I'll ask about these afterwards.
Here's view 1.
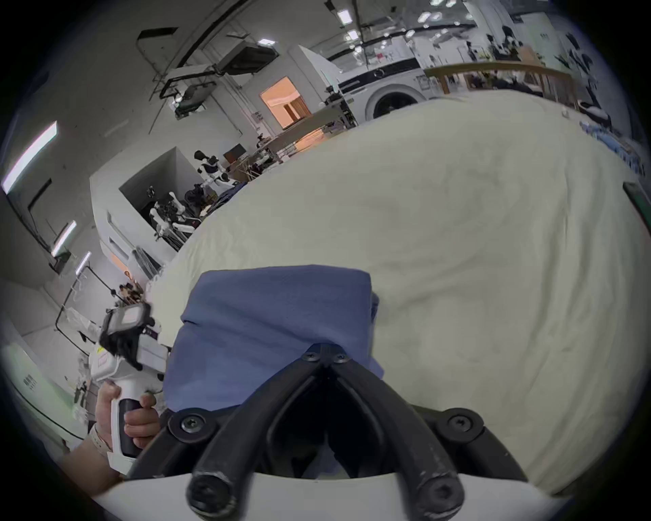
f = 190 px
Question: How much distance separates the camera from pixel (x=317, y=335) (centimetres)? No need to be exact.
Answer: The distance between the camera and pixel (x=317, y=335) comes out to 16 cm.

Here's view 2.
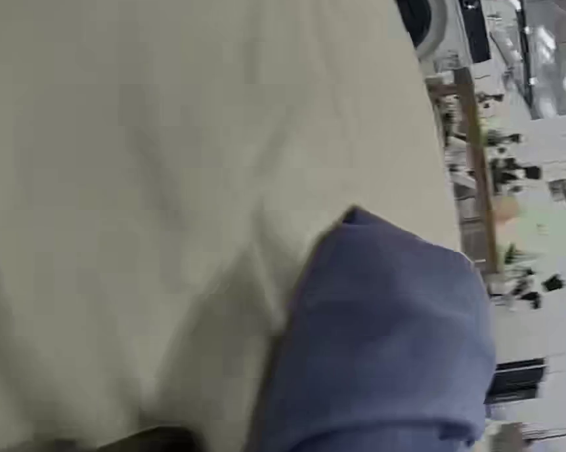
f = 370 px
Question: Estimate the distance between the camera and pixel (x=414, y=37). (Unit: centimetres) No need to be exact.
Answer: The picture puts pixel (x=414, y=37) at a depth of 130 cm.

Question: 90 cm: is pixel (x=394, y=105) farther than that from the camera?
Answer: No

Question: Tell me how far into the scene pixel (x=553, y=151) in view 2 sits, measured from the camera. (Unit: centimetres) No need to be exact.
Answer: The depth of pixel (x=553, y=151) in view 2 is 551 cm.

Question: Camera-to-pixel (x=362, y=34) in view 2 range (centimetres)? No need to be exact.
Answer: The estimated depth of pixel (x=362, y=34) in view 2 from the camera is 43 cm.

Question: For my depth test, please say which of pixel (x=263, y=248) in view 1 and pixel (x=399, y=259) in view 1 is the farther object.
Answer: When pixel (x=263, y=248) in view 1 and pixel (x=399, y=259) in view 1 are compared by camera distance, the farther is pixel (x=263, y=248) in view 1.

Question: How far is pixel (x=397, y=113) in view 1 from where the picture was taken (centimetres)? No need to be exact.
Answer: Pixel (x=397, y=113) in view 1 appears at a camera distance of 59 cm.

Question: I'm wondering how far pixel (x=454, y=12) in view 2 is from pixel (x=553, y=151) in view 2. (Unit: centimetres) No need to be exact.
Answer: Pixel (x=454, y=12) in view 2 lies at a distance from pixel (x=553, y=151) in view 2 of about 612 cm.

